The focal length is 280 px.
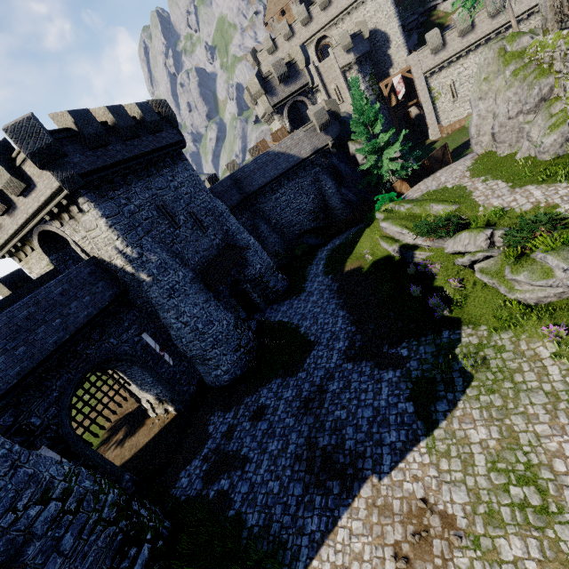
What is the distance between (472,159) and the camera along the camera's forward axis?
21.5 meters

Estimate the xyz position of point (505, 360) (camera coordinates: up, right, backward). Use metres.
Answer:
(-2.76, 8.03, -10.34)

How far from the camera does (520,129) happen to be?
55.6ft

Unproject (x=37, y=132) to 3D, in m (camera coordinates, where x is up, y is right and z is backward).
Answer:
(6.77, -10.95, -12.62)

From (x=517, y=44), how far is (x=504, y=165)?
8459 mm

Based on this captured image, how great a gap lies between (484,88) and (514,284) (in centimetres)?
1734

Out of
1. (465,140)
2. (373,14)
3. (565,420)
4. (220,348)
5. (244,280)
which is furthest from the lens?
(373,14)

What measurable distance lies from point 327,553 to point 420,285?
12657 mm

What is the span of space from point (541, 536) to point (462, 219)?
14.0 meters

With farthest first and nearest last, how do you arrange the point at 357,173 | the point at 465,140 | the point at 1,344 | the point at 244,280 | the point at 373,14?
1. the point at 373,14
2. the point at 465,140
3. the point at 357,173
4. the point at 244,280
5. the point at 1,344

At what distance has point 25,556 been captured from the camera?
8.88 m

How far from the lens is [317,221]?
105 feet

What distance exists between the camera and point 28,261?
1873 centimetres

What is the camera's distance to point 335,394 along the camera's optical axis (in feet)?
44.1

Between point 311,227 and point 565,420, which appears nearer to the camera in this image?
point 565,420

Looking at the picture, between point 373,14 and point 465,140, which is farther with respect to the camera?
point 373,14

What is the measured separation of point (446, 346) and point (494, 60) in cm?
2155

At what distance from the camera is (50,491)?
9875mm

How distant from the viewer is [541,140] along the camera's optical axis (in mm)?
15242

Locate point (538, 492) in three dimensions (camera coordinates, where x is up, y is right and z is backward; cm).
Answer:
(-536, 653, -732)

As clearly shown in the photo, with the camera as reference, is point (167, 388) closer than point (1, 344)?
No

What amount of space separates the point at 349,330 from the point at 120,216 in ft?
47.4

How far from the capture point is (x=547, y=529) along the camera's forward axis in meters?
6.77
